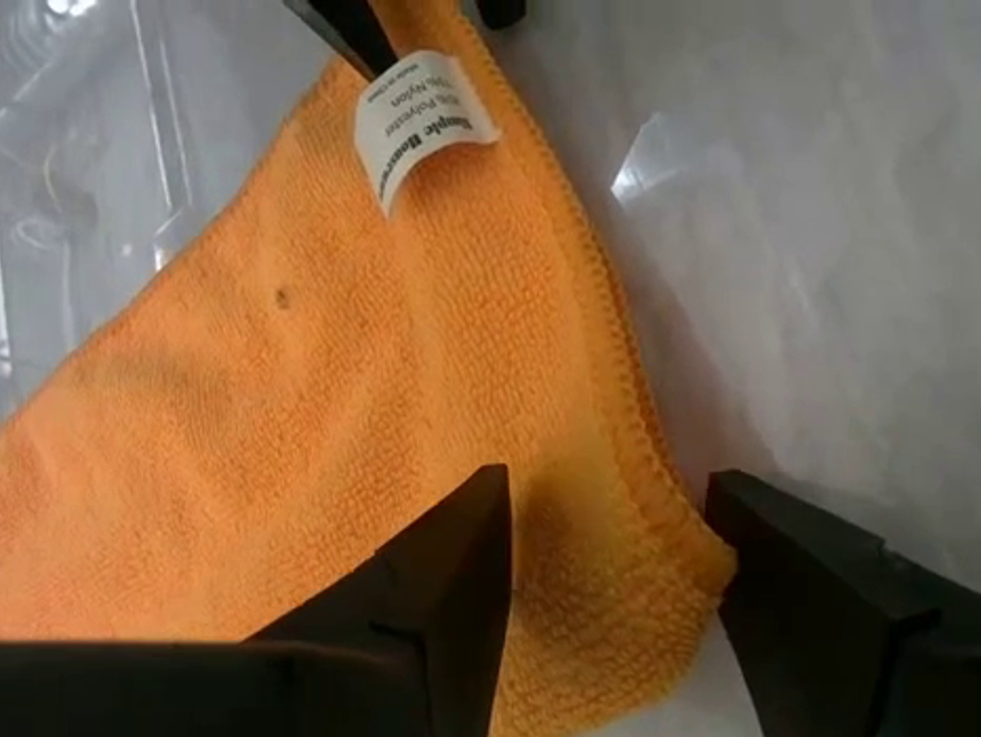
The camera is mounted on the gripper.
Ignoring horizontal offset, is the small white tag down or up from the orange cloth at (358, 354) in the frame?
Options: up | down
Answer: up
What direction should the gripper shift laterally to get farther from the small white tag?
Options: left | right
Answer: right
If the goal is clearance from the orange cloth at (358, 354), is the correct sideways move for the gripper right or left?
Options: left | right
Answer: right
